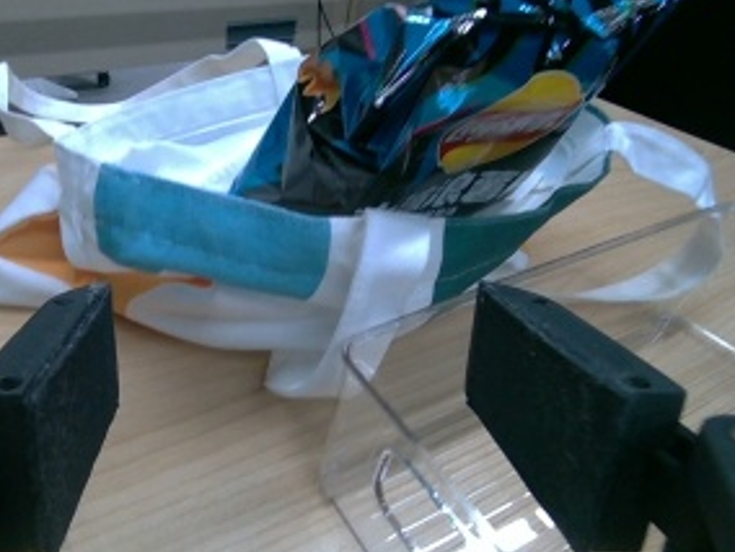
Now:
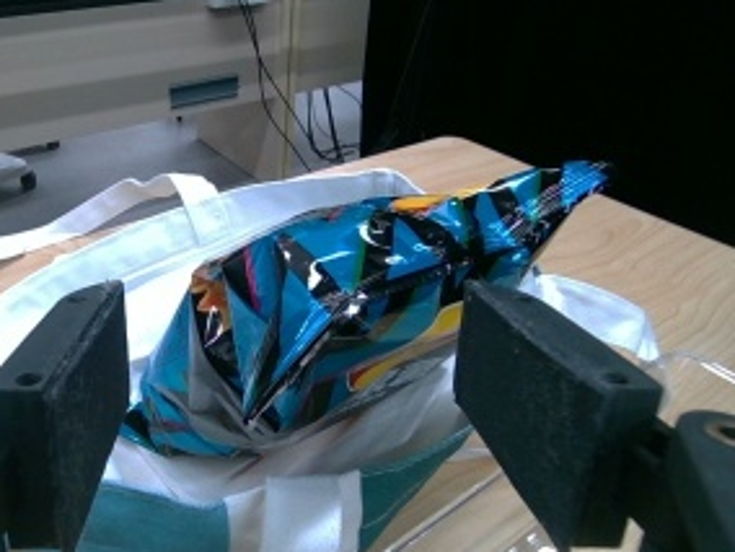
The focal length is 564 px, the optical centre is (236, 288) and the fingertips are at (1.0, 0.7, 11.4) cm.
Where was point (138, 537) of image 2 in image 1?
[249, 250]
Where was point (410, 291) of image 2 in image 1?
[514, 38]
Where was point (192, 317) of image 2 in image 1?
[296, 107]
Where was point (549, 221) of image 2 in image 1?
[641, 15]
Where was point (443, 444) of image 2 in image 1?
[524, 217]
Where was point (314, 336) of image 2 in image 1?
[436, 41]
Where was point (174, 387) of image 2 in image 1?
[268, 179]
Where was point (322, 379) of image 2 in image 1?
[421, 127]
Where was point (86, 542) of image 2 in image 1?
[201, 252]
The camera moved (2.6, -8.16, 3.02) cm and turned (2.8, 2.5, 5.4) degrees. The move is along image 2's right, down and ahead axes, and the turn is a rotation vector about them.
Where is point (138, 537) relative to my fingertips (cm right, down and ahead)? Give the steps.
In image 1: (249, 250)
Lens distortion: small
With the camera's turn undone = (249, 250) rotated by (-2.8, -2.5, -5.4) degrees = (222, 278)
Parallax in y = 278 - 537 = -259 px
Pixels from centre = 278 - 288 = -10 px
Depth = (focal length × move down - pixels from centre × move ahead) / parallax = (564 × (-8.16) - (-10) × 3.02) / (-259) = (-4602.24 - (-30.2)) / (-259) = -4572.04 / (-259) = 17.7 cm
Right of the camera = (x - centre x) × depth / focal length = (138 - 236) × 17.7 / 564 = -3.1 cm
Down from the camera = (y - centre y) × depth / focal length = (537 - 288) × 17.7 / 564 = 7.8 cm
Offset = (right, down, depth) - fingertips = (-3.1, 7.8, 17.7) - (1.0, 0.7, 11.4) = (-4.1, 7.1, 6.3) cm
Between the fingers? no
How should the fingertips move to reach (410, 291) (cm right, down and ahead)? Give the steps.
In image 1: (514, 38)
Lens distortion: small
With the camera's turn undone = (514, 38) rotated by (-2.8, -2.5, -5.4) degrees = (456, 52)
Parallax in y = 52 - 291 = -239 px
Pixels from centre = 52 - 288 = -236 px
Depth = (focal length × move down - pixels from centre × move ahead) / parallax = (564 × (-8.16) - (-236) × 3.02) / (-239) = (-4602.24 - (-712.72)) / (-239) = -3889.52 / (-239) = 16.3 cm
Right of the camera = (x - centre x) × depth / focal length = (410 - 236) × 16.3 / 564 = 5.0 cm
Down from the camera = (y - centre y) × depth / focal length = (291 - 288) × 16.3 / 564 = 0.1 cm
Offset = (right, down, depth) - fingertips = (5.0, 0.1, 16.3) - (1.0, 0.7, 11.4) = (4.0, -0.6, 4.9) cm
Between the fingers? no
